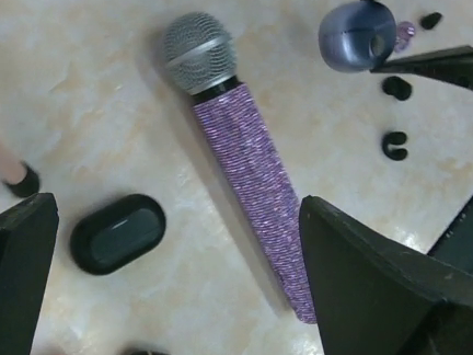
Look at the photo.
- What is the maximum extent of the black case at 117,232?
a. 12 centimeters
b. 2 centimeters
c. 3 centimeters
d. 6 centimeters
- d
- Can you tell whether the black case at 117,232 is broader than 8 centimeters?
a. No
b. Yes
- a
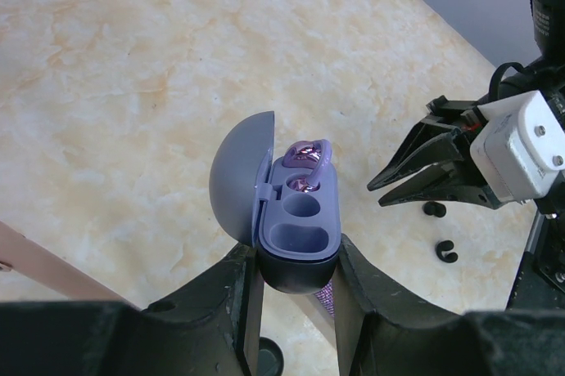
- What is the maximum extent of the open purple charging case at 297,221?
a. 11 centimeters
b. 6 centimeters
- b
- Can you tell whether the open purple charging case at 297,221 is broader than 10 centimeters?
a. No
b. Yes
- a
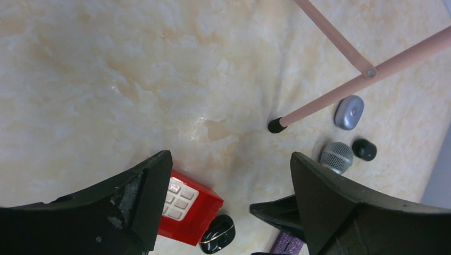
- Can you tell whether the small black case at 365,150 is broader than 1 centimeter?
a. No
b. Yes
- b
